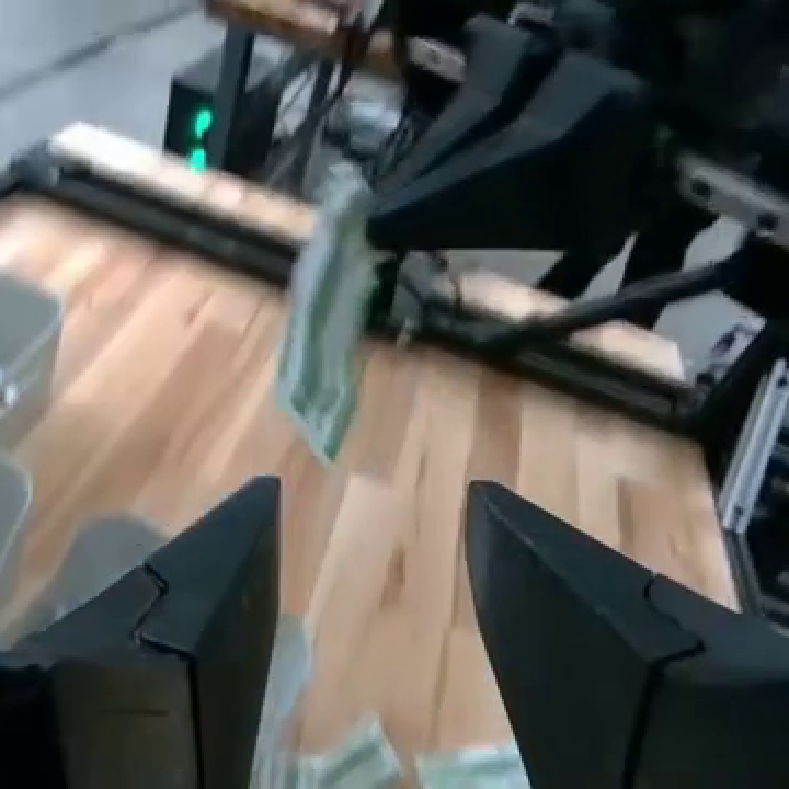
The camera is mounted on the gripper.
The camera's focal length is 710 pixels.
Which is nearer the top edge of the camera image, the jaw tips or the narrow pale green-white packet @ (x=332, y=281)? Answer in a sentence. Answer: The narrow pale green-white packet @ (x=332, y=281) is nearer the top of the camera image than the jaw tips.
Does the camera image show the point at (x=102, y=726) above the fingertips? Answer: No.
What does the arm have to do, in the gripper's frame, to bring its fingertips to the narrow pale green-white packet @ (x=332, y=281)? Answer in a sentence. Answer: The move is 0.6 centimetres to the left, 2.1 centimetres up and 9.1 centimetres forward.
